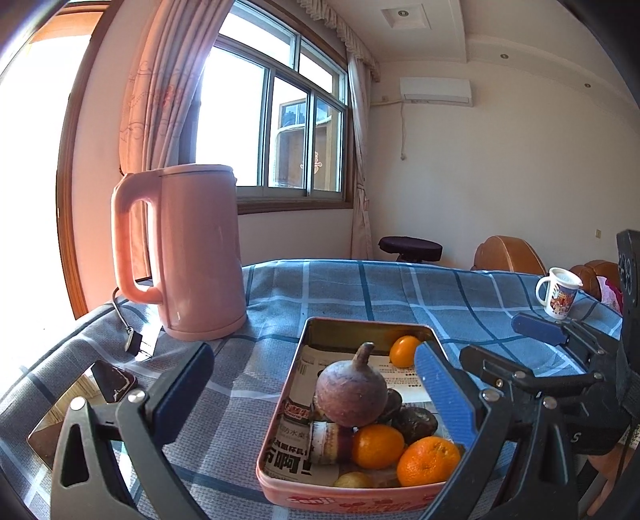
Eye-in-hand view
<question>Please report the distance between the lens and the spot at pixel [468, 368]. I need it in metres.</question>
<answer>0.123 m</answer>
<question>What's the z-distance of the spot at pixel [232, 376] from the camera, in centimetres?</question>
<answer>23.4 cm</answer>
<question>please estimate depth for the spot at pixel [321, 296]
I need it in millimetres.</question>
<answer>406 mm</answer>
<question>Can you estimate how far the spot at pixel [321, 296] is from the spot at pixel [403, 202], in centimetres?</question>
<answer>234.8 cm</answer>
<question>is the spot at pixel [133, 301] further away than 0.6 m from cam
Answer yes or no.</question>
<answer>no</answer>
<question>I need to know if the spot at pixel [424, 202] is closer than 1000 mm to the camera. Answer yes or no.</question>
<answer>no</answer>
